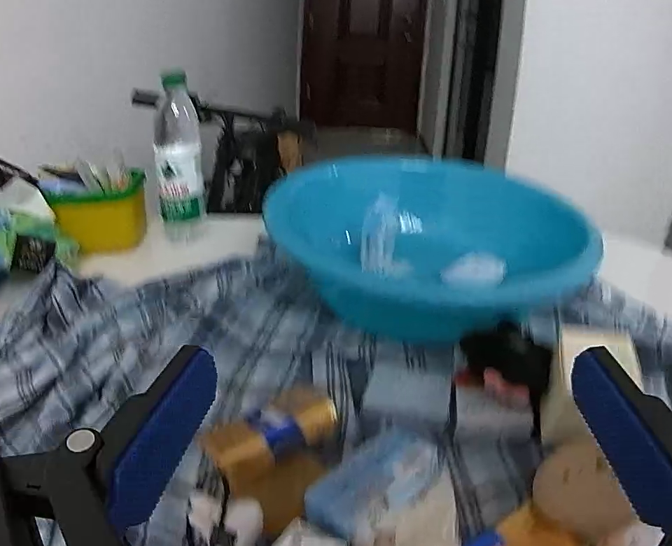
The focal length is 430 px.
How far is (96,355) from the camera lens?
320 mm

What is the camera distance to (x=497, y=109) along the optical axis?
5.500 ft

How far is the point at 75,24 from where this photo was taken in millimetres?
741

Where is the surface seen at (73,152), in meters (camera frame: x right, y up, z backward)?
(-0.639, 0.262, -0.861)

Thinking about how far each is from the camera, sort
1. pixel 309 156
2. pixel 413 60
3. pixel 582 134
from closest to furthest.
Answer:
1. pixel 582 134
2. pixel 309 156
3. pixel 413 60

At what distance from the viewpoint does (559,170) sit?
1.585 metres

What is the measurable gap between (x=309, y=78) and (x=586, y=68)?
311.9cm

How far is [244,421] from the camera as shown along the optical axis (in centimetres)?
27.5

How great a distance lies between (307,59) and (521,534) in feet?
14.132

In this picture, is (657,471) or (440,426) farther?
(440,426)

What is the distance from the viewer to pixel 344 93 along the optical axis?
13.152 feet

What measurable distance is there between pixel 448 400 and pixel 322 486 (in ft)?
0.404

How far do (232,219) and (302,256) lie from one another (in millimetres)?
332

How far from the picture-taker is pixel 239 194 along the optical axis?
1426 millimetres

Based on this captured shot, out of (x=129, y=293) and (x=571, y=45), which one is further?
(x=571, y=45)

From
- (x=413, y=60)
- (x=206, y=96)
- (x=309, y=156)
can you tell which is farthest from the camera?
(x=413, y=60)

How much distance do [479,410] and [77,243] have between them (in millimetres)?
480

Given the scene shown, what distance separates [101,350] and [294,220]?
23.3 cm

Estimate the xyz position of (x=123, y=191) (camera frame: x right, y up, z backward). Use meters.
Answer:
(-0.272, 0.094, -0.491)

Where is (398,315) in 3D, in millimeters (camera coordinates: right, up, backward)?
(50, -35, -345)

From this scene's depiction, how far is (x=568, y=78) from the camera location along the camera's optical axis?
1378 mm

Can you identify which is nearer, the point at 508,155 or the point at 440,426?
the point at 440,426

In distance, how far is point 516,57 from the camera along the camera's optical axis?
142.0cm
